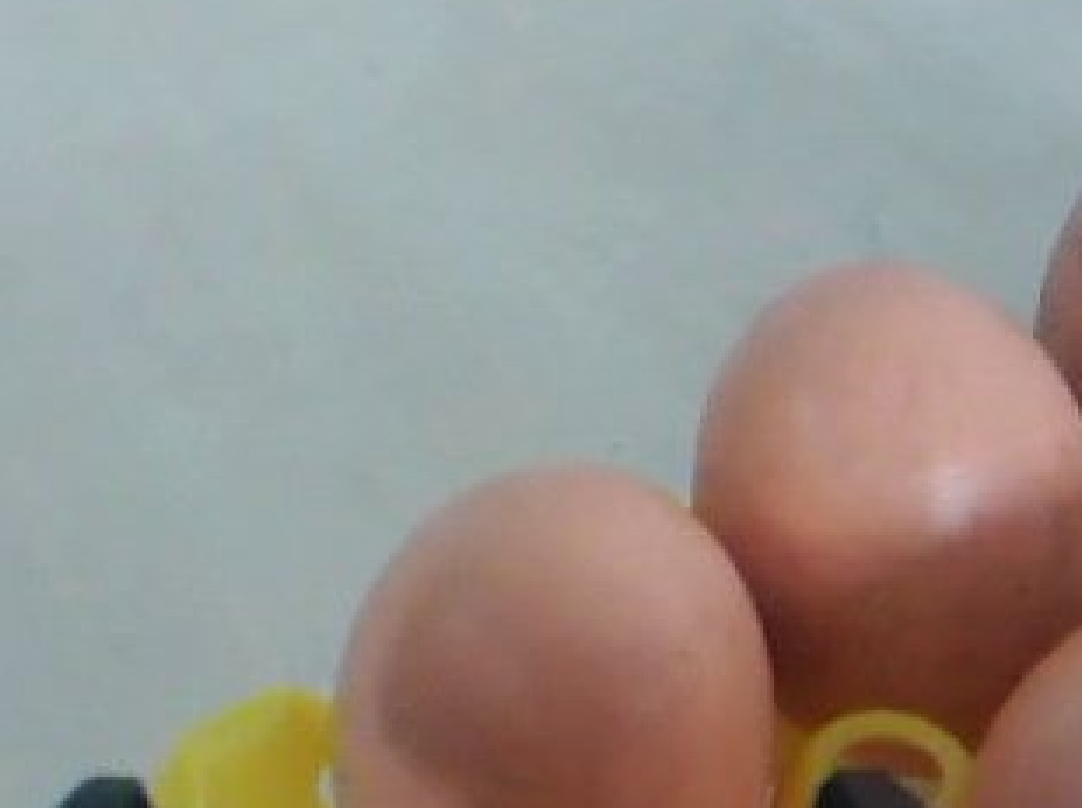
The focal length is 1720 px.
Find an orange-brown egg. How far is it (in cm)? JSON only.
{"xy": [551, 680], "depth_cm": 15.4}
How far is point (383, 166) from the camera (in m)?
0.357
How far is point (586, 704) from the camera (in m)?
0.153
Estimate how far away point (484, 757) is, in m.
0.155
